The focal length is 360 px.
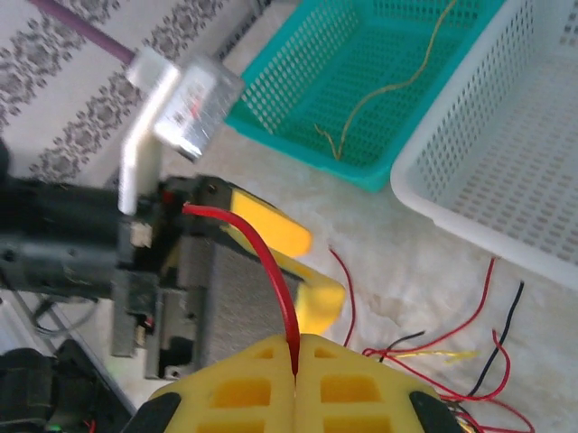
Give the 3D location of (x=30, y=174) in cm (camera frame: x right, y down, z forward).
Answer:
(-44.2, -7.8, 60.0)

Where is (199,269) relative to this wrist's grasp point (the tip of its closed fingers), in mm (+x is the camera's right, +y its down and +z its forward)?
(-34, -17, 37)

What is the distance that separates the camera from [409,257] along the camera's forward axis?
40.9 cm

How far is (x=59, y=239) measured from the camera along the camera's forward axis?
6.19 inches

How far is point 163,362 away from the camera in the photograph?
14.0cm

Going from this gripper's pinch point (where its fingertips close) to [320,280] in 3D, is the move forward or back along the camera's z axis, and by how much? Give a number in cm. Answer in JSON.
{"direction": "forward", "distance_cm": 5.5}

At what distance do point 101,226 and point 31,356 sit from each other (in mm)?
345

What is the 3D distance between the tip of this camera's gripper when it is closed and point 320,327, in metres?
0.057

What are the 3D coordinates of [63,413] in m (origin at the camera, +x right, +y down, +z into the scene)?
(-0.264, 0.227, 0.412)

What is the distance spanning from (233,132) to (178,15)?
0.280 metres

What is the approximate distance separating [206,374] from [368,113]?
1.636 ft

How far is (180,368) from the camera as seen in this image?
0.142m

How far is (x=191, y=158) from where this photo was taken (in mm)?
156

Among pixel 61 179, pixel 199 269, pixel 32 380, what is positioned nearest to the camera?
pixel 199 269

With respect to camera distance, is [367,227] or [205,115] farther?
[367,227]

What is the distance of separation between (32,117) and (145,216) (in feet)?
1.869

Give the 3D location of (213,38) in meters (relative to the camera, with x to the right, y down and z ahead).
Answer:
(-0.162, -0.390, 0.755)

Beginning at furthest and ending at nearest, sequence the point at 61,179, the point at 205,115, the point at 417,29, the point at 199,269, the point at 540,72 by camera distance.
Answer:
1. the point at 61,179
2. the point at 417,29
3. the point at 540,72
4. the point at 205,115
5. the point at 199,269

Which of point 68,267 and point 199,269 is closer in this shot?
point 199,269

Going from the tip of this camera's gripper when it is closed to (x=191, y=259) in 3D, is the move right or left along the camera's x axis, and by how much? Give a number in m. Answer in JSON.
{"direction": "left", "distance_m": 0.036}

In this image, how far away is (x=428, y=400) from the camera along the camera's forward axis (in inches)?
2.39

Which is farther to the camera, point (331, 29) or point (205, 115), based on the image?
point (331, 29)

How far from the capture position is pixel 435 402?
6.1 centimetres

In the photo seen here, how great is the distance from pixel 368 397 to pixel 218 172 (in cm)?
53.6

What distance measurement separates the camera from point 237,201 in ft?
0.746

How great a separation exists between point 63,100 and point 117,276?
1.950 ft

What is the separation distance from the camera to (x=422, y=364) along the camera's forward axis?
0.357 metres
